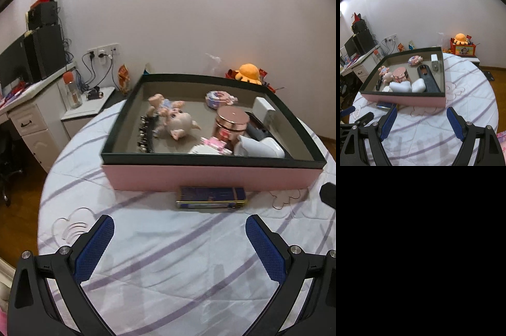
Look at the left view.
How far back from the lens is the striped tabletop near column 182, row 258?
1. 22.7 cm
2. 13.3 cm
2
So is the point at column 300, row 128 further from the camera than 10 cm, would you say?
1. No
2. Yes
2
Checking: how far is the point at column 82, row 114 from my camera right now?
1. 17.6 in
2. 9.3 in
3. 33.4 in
3
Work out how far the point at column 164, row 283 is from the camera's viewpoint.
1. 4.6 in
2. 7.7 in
1
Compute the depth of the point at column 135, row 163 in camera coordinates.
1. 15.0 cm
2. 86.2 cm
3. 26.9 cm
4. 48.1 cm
1
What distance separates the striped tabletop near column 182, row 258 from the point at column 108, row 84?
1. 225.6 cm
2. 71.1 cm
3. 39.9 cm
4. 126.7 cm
4
